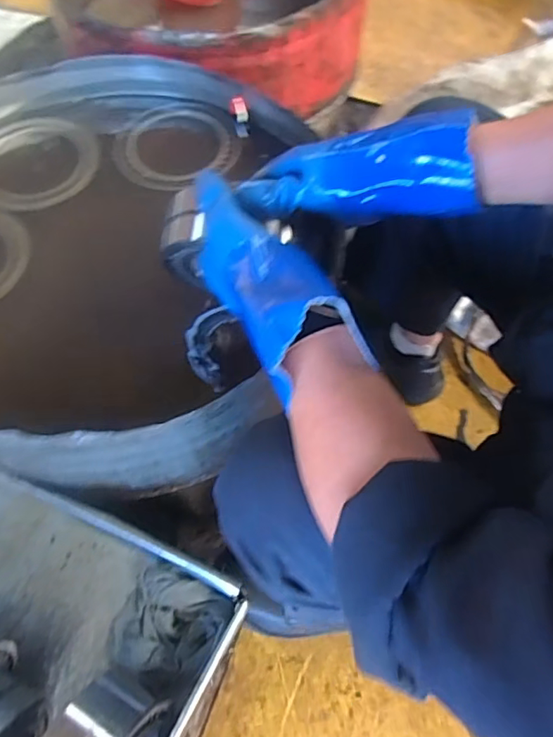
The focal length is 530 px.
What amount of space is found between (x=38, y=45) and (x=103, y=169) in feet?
2.879

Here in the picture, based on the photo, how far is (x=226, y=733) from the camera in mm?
695

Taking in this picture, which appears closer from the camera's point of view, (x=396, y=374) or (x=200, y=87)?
(x=200, y=87)

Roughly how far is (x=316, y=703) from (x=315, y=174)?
2.160 feet

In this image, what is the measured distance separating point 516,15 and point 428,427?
117.1 centimetres

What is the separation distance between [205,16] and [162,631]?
107.1 cm

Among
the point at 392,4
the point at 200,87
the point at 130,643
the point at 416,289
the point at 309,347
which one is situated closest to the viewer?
the point at 309,347

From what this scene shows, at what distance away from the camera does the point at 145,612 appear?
0.634 meters

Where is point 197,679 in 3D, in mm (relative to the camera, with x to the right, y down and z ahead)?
(-79, 322, 583)

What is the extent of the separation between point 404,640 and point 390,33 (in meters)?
1.384

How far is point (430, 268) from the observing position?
2.073ft

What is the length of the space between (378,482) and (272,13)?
1.141 m

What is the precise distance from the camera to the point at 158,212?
680mm

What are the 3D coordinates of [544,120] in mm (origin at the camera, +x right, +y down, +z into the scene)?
(201, -187, 374)

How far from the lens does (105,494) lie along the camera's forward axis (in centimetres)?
63.5

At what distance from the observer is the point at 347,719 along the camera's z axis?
70.3cm

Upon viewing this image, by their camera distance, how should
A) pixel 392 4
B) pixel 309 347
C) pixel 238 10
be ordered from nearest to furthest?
pixel 309 347 < pixel 238 10 < pixel 392 4

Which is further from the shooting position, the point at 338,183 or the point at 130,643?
the point at 130,643

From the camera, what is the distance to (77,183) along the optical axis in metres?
0.713

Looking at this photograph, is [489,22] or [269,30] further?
[489,22]

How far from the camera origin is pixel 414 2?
1.287 m

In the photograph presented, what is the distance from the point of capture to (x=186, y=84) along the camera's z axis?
0.751 meters

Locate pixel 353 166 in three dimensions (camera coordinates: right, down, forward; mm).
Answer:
(62, -160, 404)
